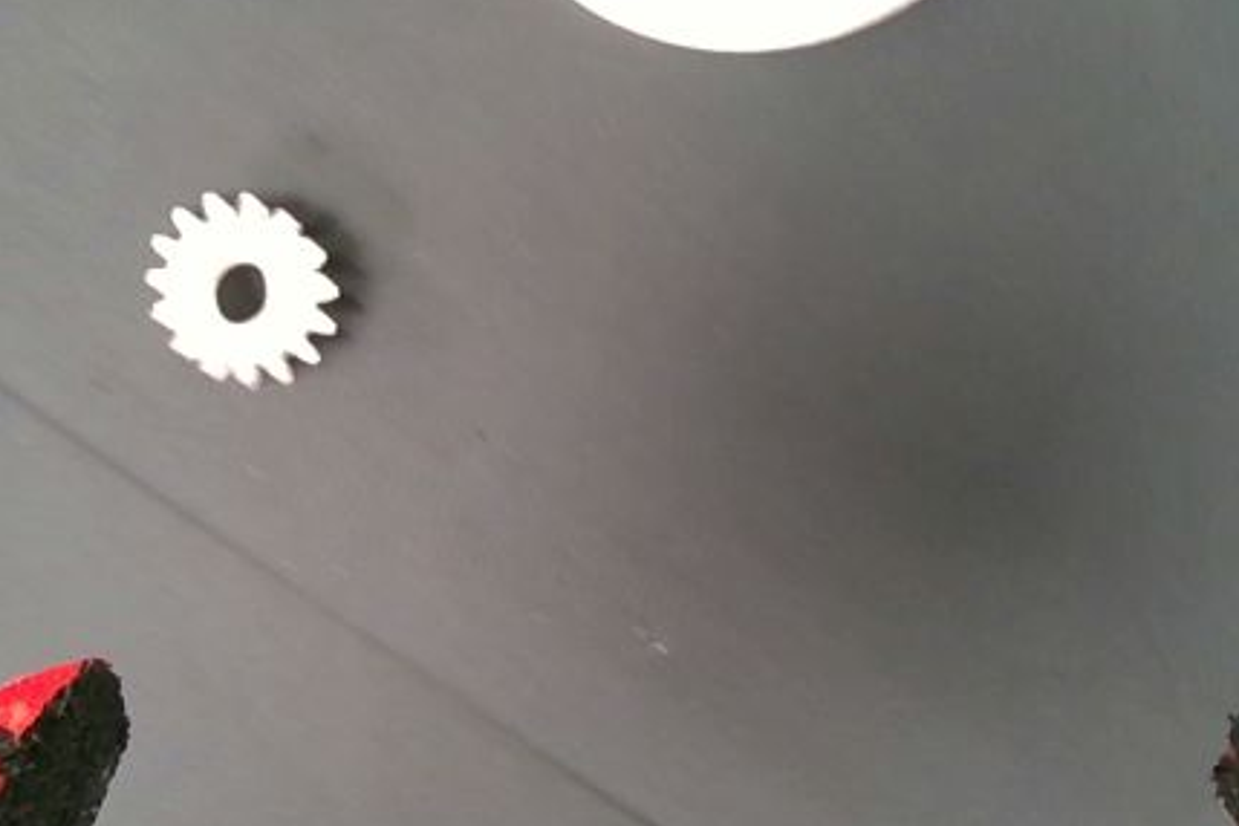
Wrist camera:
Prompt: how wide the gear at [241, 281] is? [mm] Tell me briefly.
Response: roughly 39mm

